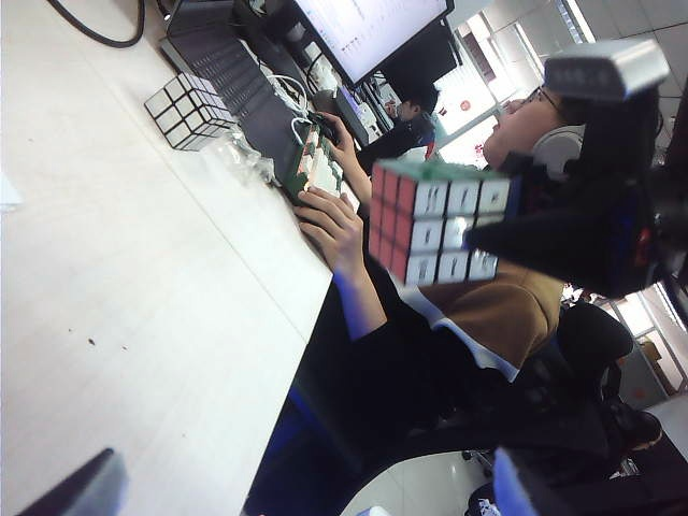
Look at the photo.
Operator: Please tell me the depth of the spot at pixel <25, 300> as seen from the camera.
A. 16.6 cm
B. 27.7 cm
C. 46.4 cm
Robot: B.
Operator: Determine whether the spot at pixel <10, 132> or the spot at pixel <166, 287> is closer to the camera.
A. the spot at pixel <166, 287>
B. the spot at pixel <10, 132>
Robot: B.
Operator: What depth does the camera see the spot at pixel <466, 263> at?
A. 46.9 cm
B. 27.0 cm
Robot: B.
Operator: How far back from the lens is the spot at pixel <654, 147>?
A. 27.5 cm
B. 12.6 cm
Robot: A.
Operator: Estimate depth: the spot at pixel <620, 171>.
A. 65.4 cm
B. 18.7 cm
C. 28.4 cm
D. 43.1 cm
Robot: C.
